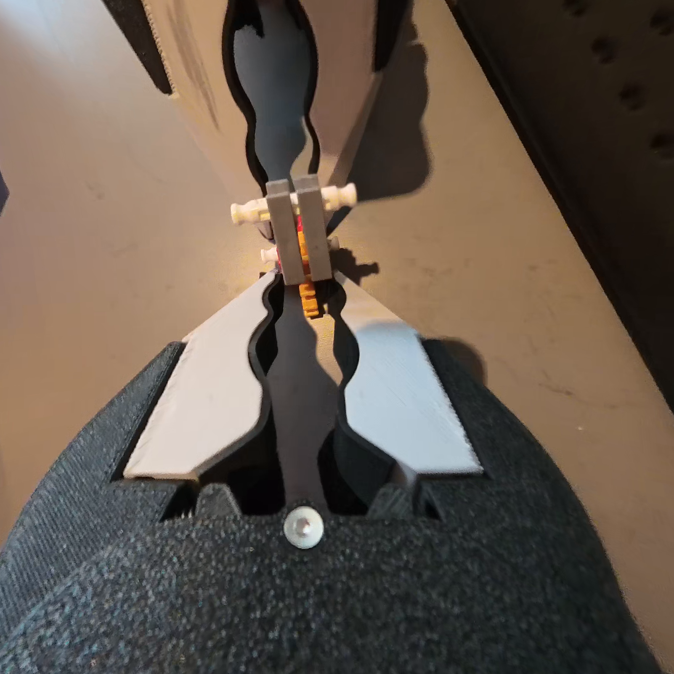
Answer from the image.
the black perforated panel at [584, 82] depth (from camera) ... 131 mm
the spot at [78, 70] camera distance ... 158 mm
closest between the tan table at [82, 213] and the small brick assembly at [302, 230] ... The small brick assembly
